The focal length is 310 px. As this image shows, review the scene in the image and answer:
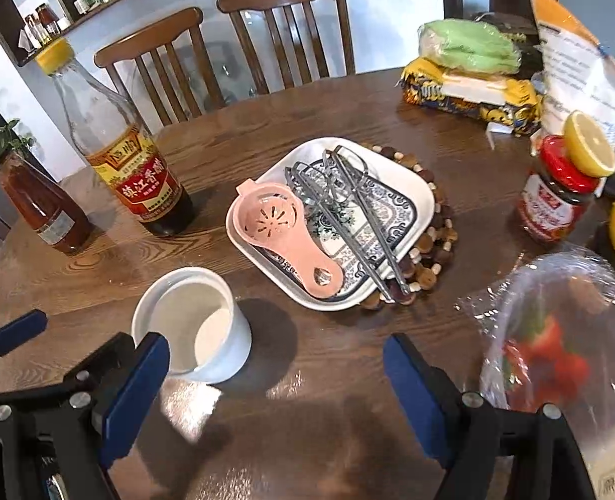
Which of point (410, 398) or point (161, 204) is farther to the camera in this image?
point (161, 204)

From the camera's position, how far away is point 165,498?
17.4cm

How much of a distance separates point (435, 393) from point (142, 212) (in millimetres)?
299

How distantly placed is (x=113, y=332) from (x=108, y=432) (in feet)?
0.865

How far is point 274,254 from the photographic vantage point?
0.237m

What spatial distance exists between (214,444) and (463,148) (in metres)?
0.403

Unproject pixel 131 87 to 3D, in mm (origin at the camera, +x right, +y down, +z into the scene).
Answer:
(-685, -656, 957)

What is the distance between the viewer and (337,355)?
0.751ft

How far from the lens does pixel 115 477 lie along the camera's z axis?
0.602ft

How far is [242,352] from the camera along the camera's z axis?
0.711ft

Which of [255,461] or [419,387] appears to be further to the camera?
[255,461]

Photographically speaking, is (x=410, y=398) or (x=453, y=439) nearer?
(x=453, y=439)

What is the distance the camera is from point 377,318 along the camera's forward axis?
24.0cm

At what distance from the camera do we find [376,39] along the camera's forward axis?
3.450 ft

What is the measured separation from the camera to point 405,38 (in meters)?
1.061

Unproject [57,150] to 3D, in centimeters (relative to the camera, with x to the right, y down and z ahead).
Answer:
(-112.5, -46.8, 100.6)

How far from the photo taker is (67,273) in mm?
333

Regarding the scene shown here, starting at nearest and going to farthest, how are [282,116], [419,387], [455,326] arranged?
[419,387] → [455,326] → [282,116]

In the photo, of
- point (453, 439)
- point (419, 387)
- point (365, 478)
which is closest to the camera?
point (453, 439)

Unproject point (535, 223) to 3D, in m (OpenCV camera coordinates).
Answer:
(0.211, -0.025, 0.226)

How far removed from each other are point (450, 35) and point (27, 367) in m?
0.714

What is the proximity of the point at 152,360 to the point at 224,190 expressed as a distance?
0.283m

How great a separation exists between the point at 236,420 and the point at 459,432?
0.632 ft
